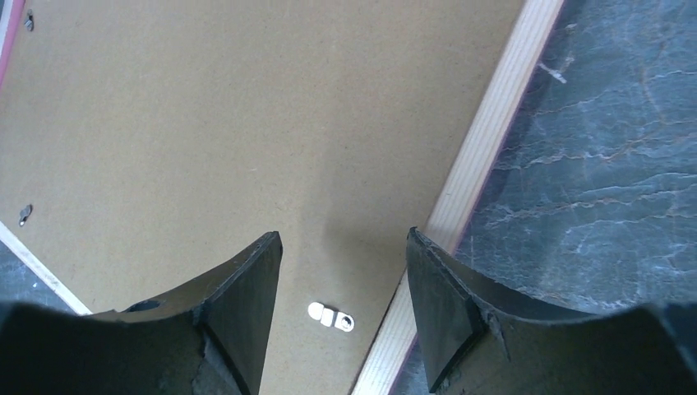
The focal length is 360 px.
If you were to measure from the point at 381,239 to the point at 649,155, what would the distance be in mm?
114

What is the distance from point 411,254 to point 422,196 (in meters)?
0.040

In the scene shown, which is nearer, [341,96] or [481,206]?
[481,206]

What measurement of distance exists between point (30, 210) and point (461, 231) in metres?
0.345

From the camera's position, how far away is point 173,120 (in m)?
0.234

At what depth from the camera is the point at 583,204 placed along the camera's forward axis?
14.7 centimetres

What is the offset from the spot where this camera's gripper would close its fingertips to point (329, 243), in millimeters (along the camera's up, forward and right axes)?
(-7, 36, -8)

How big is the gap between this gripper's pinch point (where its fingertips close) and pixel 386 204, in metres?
0.035

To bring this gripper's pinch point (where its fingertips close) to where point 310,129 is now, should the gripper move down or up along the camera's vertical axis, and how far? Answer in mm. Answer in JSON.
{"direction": "up", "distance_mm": 54}

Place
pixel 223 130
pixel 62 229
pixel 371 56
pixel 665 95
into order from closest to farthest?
pixel 665 95 → pixel 371 56 → pixel 223 130 → pixel 62 229

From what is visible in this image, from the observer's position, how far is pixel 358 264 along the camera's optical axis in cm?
17.9

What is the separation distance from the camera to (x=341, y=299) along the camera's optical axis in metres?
0.182

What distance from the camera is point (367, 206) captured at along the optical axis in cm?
17.8

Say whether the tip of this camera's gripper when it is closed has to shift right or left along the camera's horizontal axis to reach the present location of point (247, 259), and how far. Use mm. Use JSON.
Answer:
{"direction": "left", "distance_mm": 28}

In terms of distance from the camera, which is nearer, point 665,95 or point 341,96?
point 665,95

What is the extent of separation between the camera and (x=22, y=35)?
1.010ft

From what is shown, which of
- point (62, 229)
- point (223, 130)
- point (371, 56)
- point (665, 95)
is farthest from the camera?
point (62, 229)

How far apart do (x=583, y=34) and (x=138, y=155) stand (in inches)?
10.52

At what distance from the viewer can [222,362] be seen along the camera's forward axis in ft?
0.256

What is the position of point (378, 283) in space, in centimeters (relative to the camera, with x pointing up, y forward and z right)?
(-4.1, 17.4, 1.6)

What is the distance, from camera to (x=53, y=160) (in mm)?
285

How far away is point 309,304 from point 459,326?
4.84 inches

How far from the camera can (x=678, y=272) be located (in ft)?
0.439

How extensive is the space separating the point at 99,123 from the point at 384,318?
0.252 m

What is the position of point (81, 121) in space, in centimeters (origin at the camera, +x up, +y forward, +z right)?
(6.0, 27.3, -20.5)

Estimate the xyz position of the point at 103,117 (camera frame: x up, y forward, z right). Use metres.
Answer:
(0.061, 0.263, -0.182)
